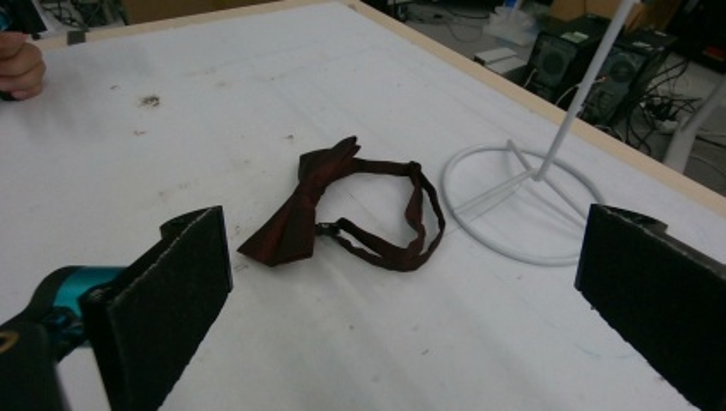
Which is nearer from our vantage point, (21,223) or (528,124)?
(21,223)

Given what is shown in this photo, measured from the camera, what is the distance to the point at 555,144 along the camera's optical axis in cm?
25.5

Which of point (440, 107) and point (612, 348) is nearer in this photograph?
point (612, 348)

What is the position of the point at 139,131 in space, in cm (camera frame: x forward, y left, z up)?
(34.2, 20.6, 6.8)

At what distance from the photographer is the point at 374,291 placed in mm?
237

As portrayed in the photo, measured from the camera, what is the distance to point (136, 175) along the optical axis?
29.9 centimetres

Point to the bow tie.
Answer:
(343, 206)

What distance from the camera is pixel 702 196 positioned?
0.351 metres

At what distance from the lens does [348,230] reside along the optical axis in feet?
0.842

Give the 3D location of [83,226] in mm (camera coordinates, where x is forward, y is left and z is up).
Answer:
(260, 196, -16)

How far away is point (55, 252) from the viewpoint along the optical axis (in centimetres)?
24.4

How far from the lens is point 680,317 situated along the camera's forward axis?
66mm

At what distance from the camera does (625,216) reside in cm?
7.9

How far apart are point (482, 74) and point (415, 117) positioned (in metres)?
0.143

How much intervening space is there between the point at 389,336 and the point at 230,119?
261 mm

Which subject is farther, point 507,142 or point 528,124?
point 528,124

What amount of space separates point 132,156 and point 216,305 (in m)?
0.290

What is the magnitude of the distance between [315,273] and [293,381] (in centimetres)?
6.9
